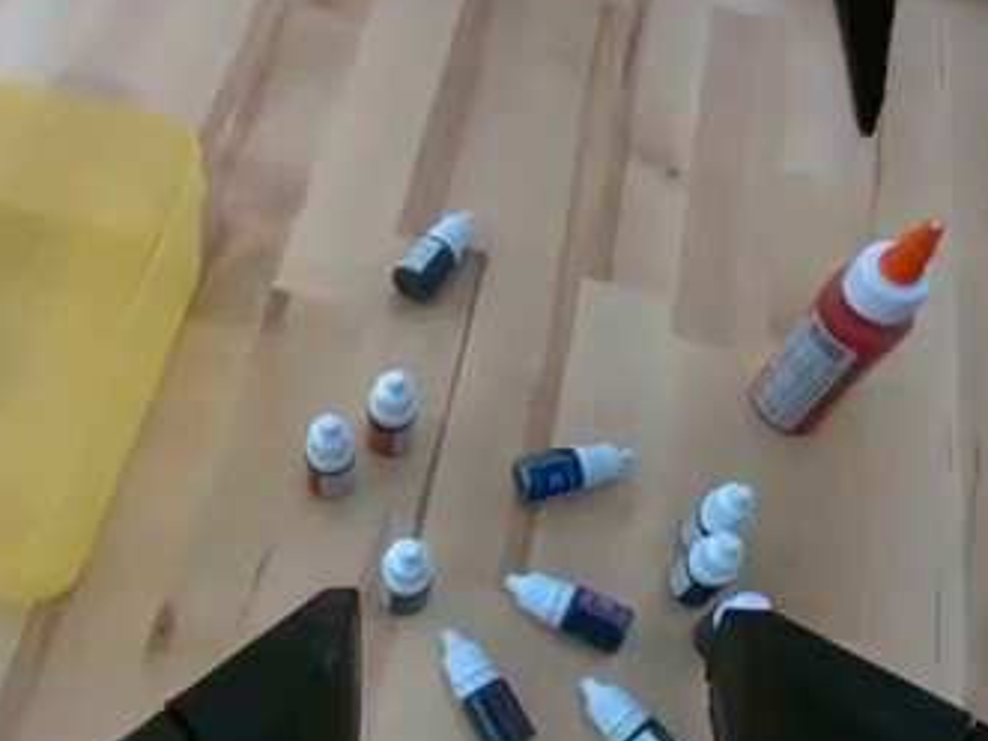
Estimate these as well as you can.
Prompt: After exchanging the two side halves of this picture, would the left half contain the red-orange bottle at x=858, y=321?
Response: yes

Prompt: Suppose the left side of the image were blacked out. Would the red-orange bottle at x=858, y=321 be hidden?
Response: no

